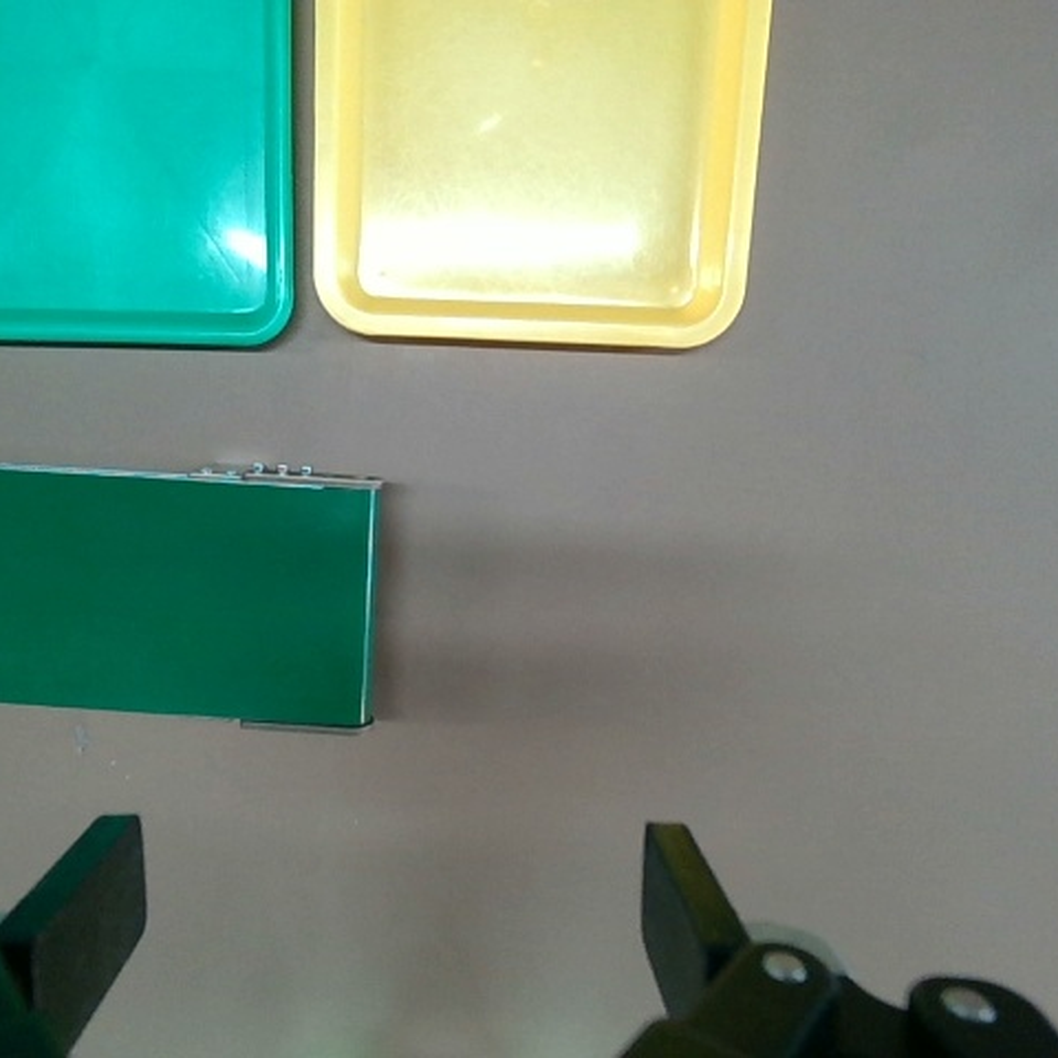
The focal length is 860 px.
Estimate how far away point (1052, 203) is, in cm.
53.2
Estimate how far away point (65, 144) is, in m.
0.539
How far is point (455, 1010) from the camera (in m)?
0.643
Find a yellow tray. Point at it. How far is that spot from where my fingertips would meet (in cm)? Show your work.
Where the fingertips would meet: pixel (401, 843), depth ≈ 16.4 cm
Yellow tray: pixel (536, 164), depth ≈ 53.5 cm
Ahead = object depth - fingertip depth = 53.5 - 16.4 = 37.1 cm
Right of the fingertips ≈ 6.1 cm
Down from the fingertips ≈ -29.2 cm
Total distance = sqrt(ahead^2 + right^2 + down^2) = sqrt(37.1^2 + 6.1^2 + (-29.2)^2) = 47.6 cm
